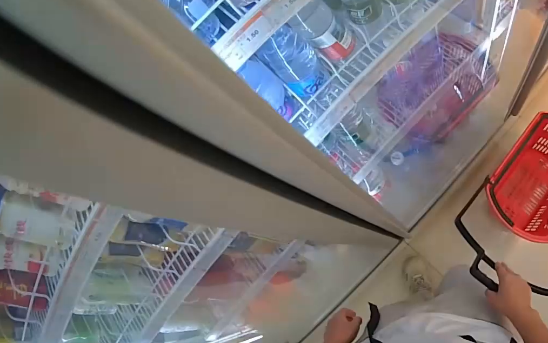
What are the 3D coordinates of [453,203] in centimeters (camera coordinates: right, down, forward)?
(77.6, 14.3, 129.5)

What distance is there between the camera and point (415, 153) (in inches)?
40.92

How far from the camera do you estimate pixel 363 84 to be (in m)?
0.563

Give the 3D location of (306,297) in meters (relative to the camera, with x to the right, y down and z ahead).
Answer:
(0.095, 0.439, 1.110)

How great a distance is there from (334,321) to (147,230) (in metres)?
0.453

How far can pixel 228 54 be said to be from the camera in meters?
0.347

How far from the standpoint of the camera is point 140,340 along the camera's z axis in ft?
2.233

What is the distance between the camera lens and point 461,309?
0.573m

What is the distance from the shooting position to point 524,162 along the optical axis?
3.663 ft

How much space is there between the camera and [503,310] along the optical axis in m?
0.482

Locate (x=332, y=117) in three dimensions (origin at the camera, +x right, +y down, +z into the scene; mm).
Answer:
(102, -95, 575)

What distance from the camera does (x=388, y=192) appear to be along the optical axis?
1059 millimetres

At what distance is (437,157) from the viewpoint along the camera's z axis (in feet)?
3.640
